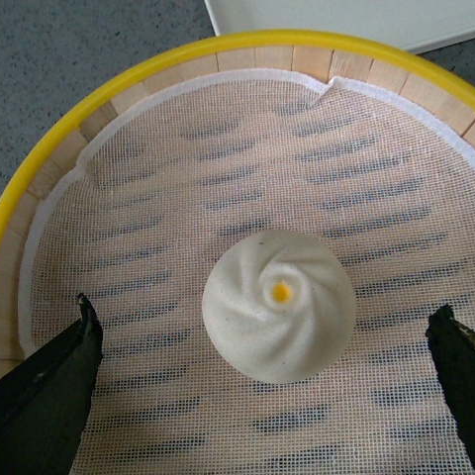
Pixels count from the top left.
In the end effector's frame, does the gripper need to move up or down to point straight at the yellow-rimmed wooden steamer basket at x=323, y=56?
up
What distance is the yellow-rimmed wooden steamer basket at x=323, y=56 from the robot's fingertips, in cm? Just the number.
12.8
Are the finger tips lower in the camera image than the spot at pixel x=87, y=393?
no
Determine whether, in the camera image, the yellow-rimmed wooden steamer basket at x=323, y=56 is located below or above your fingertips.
above
